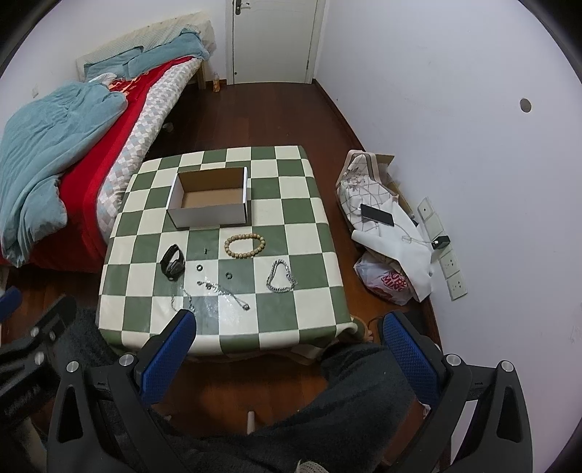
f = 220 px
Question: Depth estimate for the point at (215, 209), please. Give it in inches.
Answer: 17.8 inches

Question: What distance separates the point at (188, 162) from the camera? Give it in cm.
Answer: 59.8 centimeters

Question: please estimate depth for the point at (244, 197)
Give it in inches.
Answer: 17.9 inches

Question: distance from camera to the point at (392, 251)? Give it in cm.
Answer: 72.6 centimeters

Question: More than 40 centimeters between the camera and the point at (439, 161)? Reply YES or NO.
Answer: YES

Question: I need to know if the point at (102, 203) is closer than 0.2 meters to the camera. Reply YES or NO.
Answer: NO

